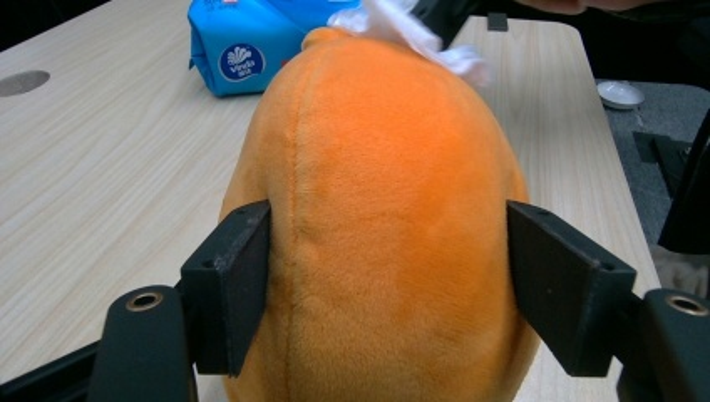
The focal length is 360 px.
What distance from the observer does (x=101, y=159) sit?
0.855 feet

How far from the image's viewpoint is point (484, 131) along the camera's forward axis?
0.095m

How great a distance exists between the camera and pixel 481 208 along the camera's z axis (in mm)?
84

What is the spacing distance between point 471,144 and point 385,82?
2.6 cm

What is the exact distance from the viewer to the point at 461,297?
7.6cm

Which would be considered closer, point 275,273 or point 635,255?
point 275,273

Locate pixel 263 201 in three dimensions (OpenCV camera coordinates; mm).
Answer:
(-21, 0, 83)

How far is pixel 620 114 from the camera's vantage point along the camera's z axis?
4.443 feet

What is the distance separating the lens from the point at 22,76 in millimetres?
353

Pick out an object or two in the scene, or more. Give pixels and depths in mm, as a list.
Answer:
- plush (385, 193): 76 mm

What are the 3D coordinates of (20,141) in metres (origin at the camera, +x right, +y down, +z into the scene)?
(-0.259, -0.046, 0.280)

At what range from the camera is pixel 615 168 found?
0.788ft

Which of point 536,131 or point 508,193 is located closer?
point 508,193

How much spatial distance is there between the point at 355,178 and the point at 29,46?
51.5cm

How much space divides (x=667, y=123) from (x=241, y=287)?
67.85 inches

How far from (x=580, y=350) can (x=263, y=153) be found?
7.8 centimetres

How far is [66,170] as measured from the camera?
0.254 meters

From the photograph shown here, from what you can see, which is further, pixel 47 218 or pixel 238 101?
pixel 238 101
